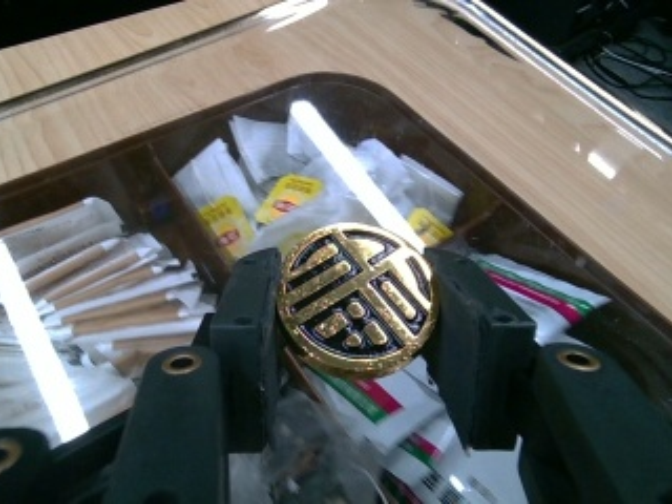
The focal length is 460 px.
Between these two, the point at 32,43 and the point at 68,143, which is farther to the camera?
the point at 32,43

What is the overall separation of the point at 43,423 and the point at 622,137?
39.7cm

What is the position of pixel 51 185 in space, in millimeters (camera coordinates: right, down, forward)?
(-133, -31, 206)

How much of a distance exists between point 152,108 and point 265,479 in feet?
0.92

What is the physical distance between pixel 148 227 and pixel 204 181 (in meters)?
0.04

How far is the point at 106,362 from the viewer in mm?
162

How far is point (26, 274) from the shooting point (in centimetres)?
19.5

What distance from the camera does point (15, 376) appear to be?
0.16 meters

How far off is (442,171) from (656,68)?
176.2 cm

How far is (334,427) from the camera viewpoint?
15.5 centimetres

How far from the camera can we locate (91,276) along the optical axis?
0.20 metres

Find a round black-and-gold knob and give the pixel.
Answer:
[355, 301]

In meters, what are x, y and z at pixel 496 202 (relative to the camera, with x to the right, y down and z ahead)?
(0.076, -0.024, 0.222)

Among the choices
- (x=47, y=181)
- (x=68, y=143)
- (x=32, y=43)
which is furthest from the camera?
(x=32, y=43)

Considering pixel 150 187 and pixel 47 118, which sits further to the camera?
pixel 47 118

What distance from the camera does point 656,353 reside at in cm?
18.7

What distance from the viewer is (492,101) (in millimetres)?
362

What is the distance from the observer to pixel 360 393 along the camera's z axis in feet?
0.58
